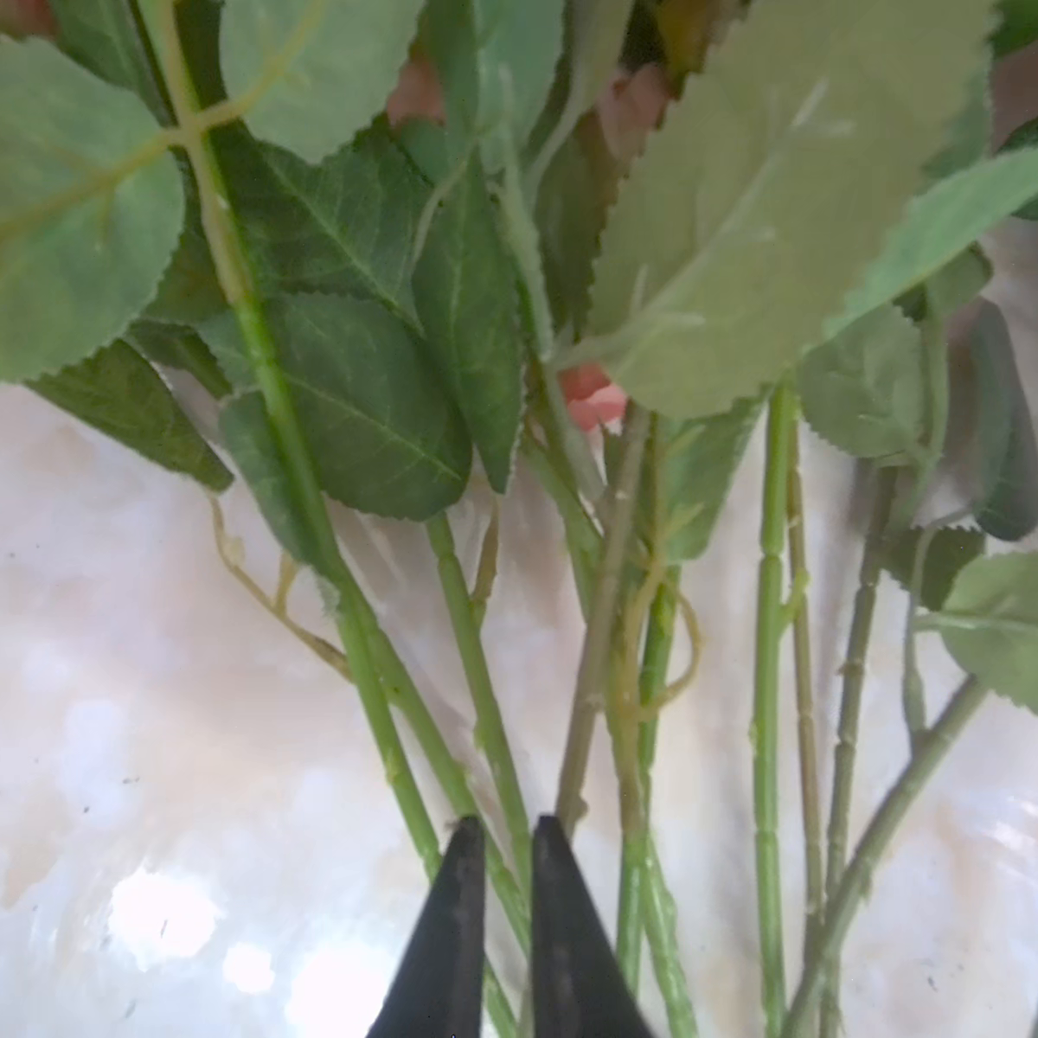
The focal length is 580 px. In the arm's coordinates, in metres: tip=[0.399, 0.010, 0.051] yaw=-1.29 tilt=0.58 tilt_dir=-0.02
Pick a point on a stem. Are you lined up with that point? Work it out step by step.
Stem: pixel (477, 664)
Going straight down, the gripper lands at: (477, 768)
Error right in the image ≈ -0.001 m
Error up in the image ≈ 0.022 m
Image right, in the arm's axes = (cos(yaw), sin(yaw)) = (cos(-1.29), sin(-1.29)) = (0.277, -0.961)
Image up, in the arm's axes = (-sin(yaw), cos(yaw)) = (0.961, 0.277)
Move = error right × image right + error up × image up = -0.001 × (0.277, -0.961) + 0.022 × (0.961, 0.277) = (0.021, 0.007) m
Goal = tip + move = (0.399, 0.010) + (0.021, 0.007) = (0.420, 0.017) m
Distance to move = √(0.021² + 0.007²) = 0.022 m
Lined up (within 0.02 m)? 0.022 ≥ 0.02, so no
